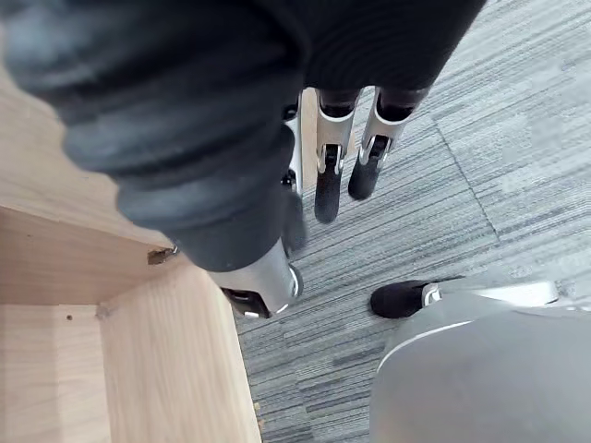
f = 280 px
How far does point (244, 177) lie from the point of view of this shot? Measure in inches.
about 2.9 in
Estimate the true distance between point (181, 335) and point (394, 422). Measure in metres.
about 0.590 m
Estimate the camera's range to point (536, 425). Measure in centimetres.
about 11.6 cm
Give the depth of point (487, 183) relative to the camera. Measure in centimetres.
about 54.4 cm
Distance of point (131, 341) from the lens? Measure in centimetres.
about 69.9 cm
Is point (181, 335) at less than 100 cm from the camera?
yes
